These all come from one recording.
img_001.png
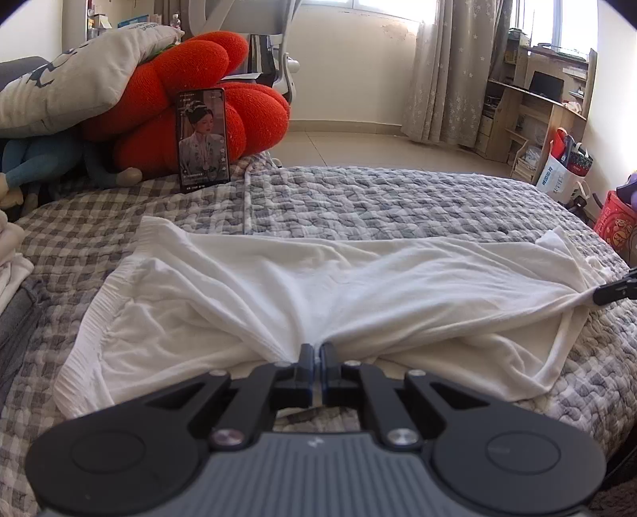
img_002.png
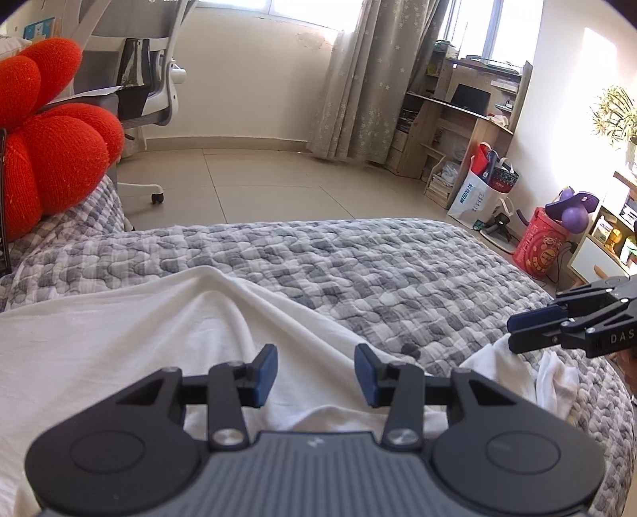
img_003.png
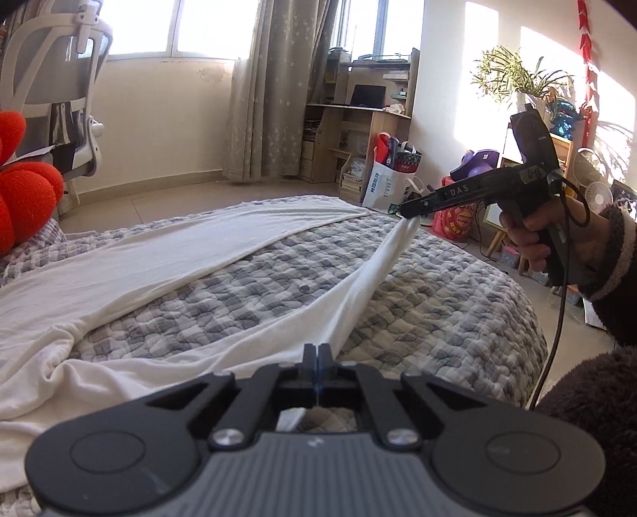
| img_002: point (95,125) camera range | 29.3 cm |
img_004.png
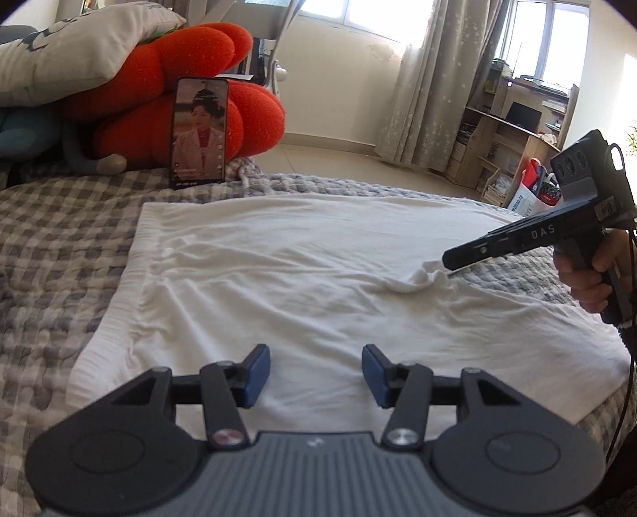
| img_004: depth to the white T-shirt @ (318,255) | 26.4 cm |
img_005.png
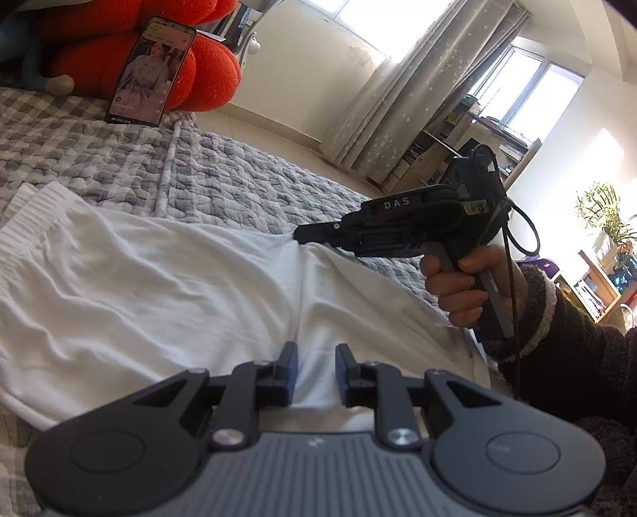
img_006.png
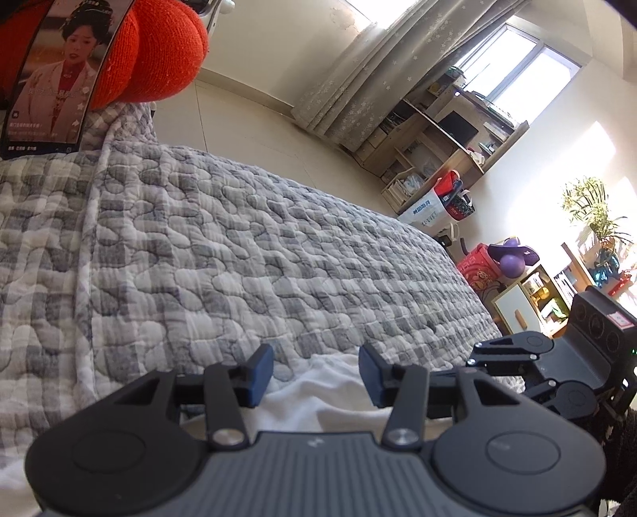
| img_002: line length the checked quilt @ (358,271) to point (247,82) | 205.1 cm |
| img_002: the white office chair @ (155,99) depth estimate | 73.3 cm |
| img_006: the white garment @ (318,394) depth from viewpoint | 15.5 cm |
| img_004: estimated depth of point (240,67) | 77.9 cm |
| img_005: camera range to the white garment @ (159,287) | 14.8 cm |
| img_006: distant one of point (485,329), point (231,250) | point (485,329) |
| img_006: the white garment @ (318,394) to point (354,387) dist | 2.7 cm |
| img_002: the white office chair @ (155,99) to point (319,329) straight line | 95.8 cm |
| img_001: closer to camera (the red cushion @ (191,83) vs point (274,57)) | the red cushion @ (191,83) |
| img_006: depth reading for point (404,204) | 208.0 cm |
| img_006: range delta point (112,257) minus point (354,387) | -3.1 cm |
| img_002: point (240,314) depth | 21.7 cm |
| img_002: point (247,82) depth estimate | 172.1 cm |
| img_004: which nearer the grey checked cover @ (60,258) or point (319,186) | the grey checked cover @ (60,258) |
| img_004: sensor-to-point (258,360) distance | 12.5 cm |
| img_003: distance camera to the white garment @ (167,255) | 32.7 cm |
